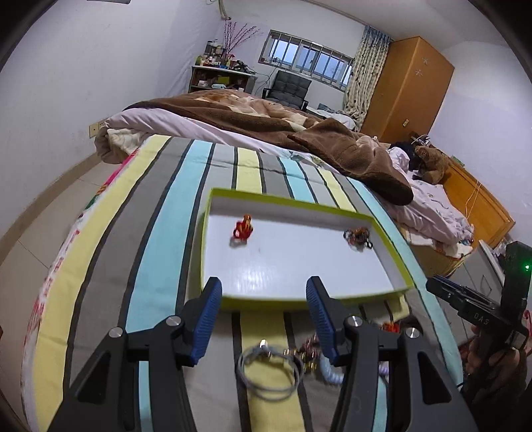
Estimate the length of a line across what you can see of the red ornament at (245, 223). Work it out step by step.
Real size ~ 3.3 cm
Edge pixels: (239, 239), (249, 214)
Size in the image = sqrt((249 - 239)**2 + (239 - 214)**2) = 27 px
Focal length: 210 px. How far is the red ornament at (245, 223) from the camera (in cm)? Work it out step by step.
Depth = focal length * real size / size in the image = 210 * 3.3 / 27 = 25.7 cm
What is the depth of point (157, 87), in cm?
134.5
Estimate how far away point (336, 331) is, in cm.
7.0
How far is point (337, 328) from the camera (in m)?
0.07
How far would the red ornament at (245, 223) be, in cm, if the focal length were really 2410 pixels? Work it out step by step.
Depth = focal length * real size / size in the image = 2410 * 3.3 / 27 = 294.6 cm
